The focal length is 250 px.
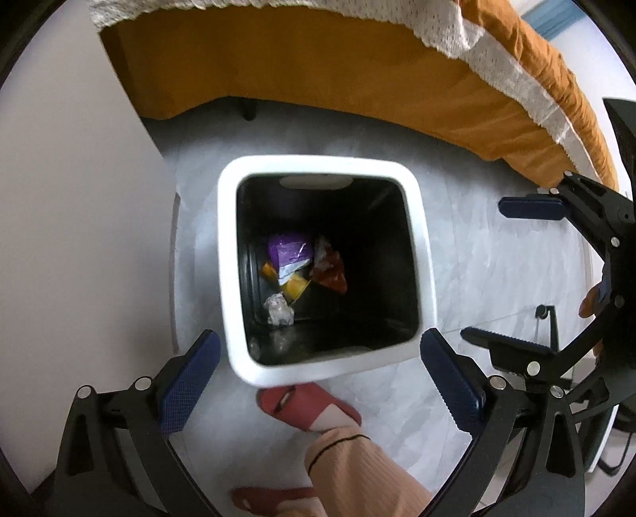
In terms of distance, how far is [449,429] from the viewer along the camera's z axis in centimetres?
56.9

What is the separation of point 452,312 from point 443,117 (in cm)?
50.3

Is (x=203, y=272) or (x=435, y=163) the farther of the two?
(x=435, y=163)

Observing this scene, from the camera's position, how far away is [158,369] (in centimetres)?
28.4

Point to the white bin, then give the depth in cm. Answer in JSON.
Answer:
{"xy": [417, 254], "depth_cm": 24.4}

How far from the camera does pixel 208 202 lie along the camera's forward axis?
1.586 ft

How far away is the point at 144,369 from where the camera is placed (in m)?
0.239

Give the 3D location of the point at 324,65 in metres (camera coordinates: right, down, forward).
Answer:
(0.010, -0.343, 0.314)

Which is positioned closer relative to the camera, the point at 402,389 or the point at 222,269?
the point at 222,269

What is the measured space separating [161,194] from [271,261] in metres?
0.238

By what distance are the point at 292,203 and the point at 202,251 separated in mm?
271

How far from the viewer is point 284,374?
19.9 centimetres

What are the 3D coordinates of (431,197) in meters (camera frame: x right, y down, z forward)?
(0.321, -0.195, 0.620)

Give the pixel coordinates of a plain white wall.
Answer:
[71,199]

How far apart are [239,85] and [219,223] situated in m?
0.351

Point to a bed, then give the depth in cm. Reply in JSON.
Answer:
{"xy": [357, 71], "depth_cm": 32.7}

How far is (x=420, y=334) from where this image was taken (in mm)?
237

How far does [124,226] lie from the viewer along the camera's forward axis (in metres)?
0.214

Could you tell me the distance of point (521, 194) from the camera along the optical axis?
2.534 feet

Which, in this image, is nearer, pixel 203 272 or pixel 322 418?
pixel 322 418
